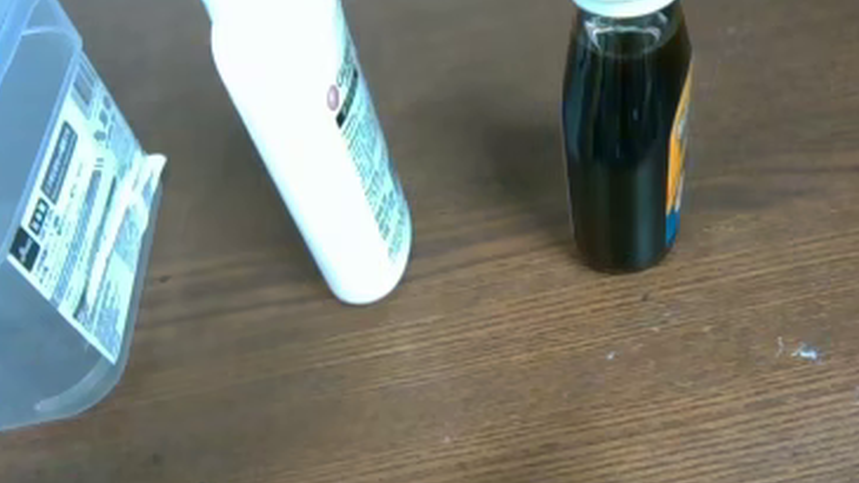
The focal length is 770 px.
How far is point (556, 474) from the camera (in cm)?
21.3
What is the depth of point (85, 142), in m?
0.23
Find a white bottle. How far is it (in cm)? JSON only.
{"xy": [281, 41], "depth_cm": 18.2}
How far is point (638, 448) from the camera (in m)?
0.21
